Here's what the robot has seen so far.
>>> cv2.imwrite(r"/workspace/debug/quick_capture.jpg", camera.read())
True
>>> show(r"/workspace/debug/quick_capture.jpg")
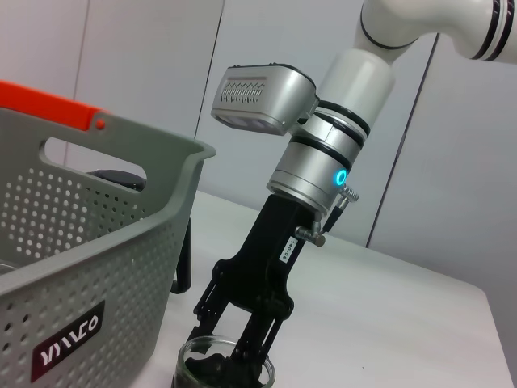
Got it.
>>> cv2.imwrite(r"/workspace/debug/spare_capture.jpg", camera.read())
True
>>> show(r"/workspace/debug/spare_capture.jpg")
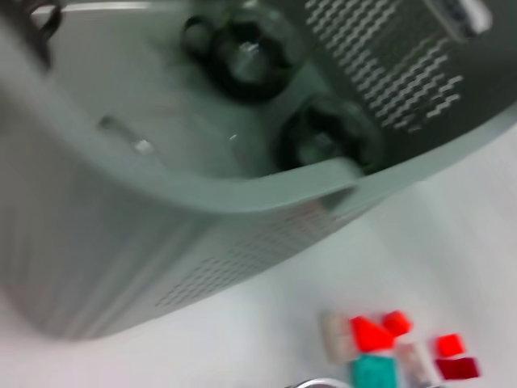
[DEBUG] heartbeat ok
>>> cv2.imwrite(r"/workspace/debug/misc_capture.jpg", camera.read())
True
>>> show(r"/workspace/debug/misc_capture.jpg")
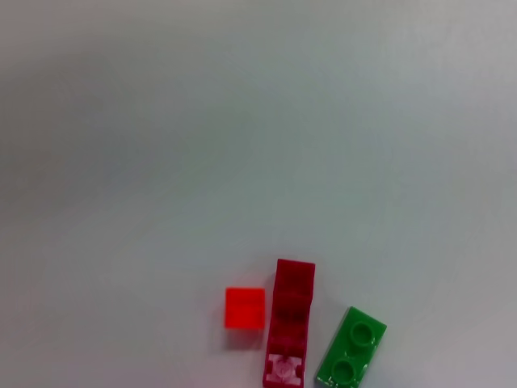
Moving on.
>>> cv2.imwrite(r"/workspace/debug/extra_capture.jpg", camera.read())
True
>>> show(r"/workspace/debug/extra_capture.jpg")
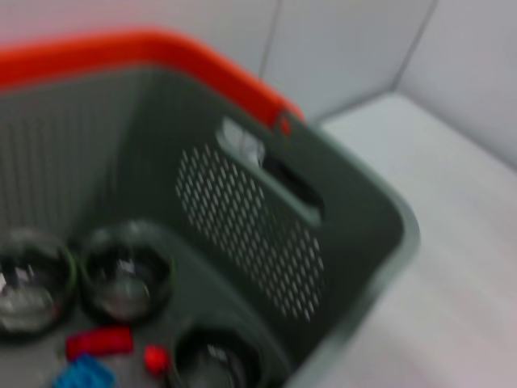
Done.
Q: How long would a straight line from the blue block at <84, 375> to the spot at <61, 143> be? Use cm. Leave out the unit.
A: 17
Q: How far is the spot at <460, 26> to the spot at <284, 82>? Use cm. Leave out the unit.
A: 34
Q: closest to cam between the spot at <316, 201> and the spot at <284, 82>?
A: spot at <316, 201>
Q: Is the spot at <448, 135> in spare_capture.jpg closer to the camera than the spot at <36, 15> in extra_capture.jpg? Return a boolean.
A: false
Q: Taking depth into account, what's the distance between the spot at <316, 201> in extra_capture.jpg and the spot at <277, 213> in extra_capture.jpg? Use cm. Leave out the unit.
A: 4
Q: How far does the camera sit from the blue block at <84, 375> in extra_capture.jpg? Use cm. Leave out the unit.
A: 36
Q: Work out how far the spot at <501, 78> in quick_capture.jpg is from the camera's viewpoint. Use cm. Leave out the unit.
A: 82
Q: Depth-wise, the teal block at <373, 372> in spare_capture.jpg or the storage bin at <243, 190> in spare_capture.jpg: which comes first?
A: storage bin
